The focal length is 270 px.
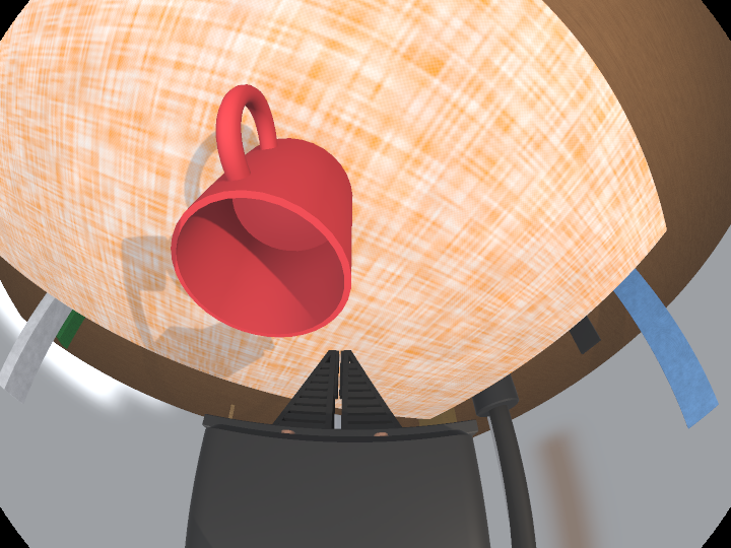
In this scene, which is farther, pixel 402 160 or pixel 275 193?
pixel 402 160

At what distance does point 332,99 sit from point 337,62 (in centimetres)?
2.3

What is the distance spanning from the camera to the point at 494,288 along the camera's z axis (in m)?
0.235

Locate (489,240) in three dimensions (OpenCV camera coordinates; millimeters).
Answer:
(99, -27, 198)

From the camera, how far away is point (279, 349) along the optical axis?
290mm

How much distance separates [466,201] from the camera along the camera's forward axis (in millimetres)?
176

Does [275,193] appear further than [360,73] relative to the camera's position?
No

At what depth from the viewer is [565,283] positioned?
9.31 inches

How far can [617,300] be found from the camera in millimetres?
1751

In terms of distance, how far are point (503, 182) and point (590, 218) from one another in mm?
111

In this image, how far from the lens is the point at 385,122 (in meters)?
0.140

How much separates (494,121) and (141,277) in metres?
0.335

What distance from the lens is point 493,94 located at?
0.125 metres

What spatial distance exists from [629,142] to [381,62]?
0.710ft

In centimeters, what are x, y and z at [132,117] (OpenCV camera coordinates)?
(-16.2, -10.9, 11.4)

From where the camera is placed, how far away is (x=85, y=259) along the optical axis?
0.619 ft

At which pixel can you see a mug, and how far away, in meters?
(264,242), 0.188 meters

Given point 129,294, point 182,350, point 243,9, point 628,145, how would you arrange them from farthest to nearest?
point 182,350, point 129,294, point 628,145, point 243,9
